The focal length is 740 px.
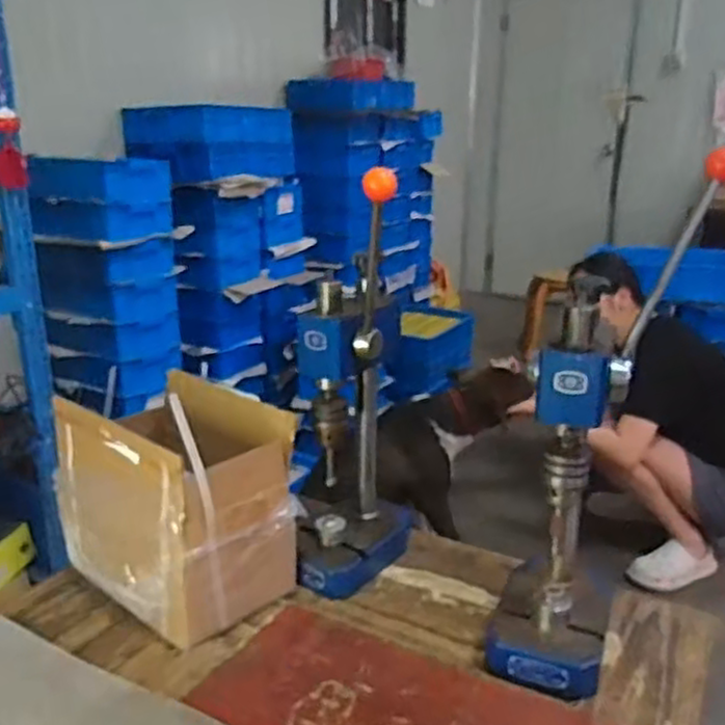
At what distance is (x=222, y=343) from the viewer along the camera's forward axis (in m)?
2.324

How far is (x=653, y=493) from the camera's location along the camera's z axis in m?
1.863

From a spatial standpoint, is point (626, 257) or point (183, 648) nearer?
point (183, 648)

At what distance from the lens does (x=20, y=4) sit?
1.917m

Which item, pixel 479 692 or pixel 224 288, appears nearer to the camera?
pixel 479 692

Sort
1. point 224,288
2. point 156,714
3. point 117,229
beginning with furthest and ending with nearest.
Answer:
point 224,288
point 117,229
point 156,714

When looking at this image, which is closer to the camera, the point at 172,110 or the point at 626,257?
the point at 626,257

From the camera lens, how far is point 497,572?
1.033 metres

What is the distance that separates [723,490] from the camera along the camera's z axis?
1.821 m

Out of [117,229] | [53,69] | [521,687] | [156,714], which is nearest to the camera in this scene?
[156,714]

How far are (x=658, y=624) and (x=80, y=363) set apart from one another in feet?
5.176

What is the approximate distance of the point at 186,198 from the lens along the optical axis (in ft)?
6.997

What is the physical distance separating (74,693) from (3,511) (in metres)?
1.113

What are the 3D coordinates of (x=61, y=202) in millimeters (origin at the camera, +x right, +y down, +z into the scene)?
(-750, -400, 1852)

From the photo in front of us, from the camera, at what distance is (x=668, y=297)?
82.26 inches

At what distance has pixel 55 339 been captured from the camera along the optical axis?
1.956 m

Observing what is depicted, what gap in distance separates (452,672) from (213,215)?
5.467 ft

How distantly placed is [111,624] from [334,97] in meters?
2.232

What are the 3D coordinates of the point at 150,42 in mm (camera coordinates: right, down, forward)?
(-655, -988, 2289)

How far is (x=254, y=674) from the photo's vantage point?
0.798 meters

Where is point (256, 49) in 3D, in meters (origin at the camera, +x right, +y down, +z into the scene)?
(-0.383, -1.126, 2.670)

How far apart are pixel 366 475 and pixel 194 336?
1.400 m

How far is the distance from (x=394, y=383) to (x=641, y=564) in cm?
102.9
